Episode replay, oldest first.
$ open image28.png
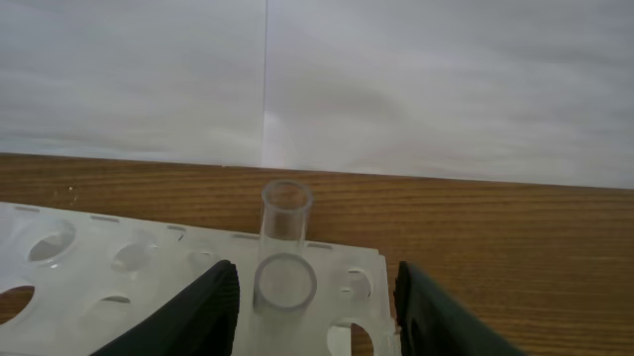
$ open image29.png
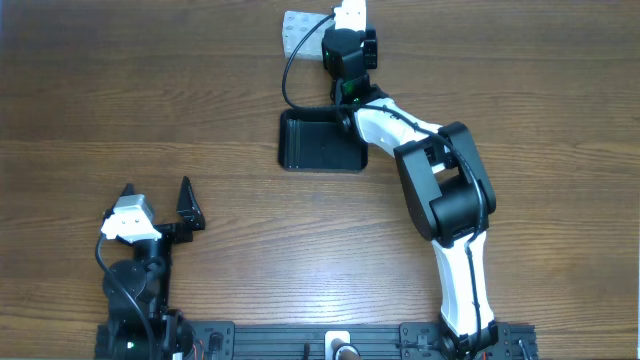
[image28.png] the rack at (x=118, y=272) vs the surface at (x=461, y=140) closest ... rack at (x=118, y=272)
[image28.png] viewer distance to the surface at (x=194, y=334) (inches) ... 2.6
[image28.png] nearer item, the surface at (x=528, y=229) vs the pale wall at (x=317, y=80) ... pale wall at (x=317, y=80)
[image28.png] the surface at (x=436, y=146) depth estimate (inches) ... 12.0
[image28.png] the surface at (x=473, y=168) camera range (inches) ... 12.8
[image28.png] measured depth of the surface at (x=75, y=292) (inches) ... 4.8
